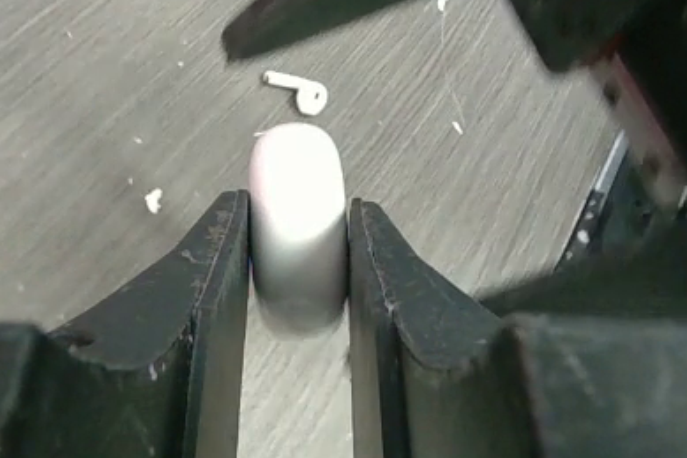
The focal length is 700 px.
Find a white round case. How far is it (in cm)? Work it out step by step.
Position in the image: (295, 167)
Edges: (297, 122), (297, 333)
Span in pixels = 333 - 122 = 211 px
Actual span: about 4.4 cm
Distance from the camera = focal length * actual span / span in pixels = 700 * 4.4 / 211 = 14.6 cm
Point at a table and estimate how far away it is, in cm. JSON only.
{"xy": [6, 94], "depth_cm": 28.0}
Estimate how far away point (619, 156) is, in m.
0.455
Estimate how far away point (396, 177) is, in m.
0.362
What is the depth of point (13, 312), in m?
0.254
